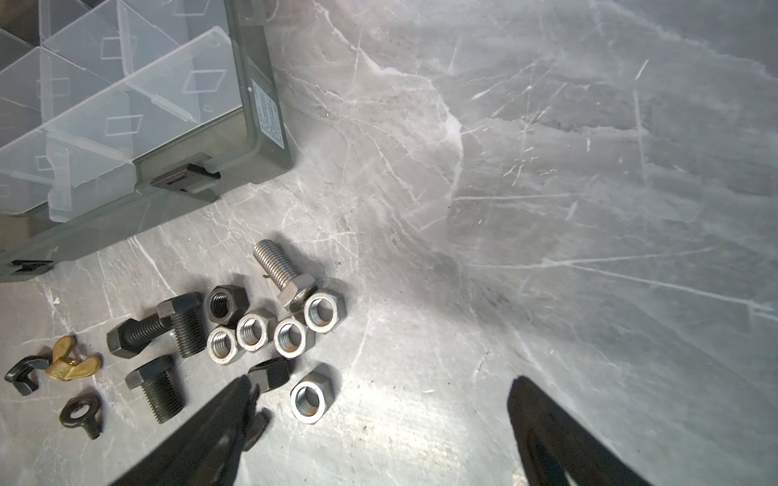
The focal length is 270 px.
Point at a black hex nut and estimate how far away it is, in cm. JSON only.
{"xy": [228, 299], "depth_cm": 19.9}
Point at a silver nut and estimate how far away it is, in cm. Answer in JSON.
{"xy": [322, 325], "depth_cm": 17.2}
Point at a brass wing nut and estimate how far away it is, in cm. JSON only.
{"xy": [66, 368], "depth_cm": 21.9}
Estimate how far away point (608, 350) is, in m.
0.144
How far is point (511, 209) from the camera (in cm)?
16.2
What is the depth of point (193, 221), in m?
0.218
